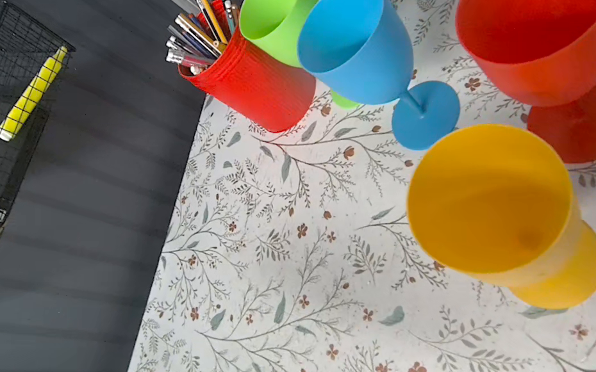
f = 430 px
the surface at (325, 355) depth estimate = 46 centimetres
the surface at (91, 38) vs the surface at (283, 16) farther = the surface at (91, 38)
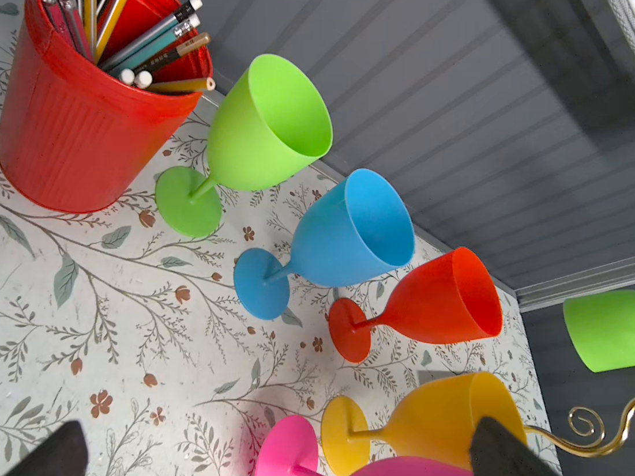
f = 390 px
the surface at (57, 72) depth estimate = 19 centimetres
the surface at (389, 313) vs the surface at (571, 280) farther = the surface at (571, 280)
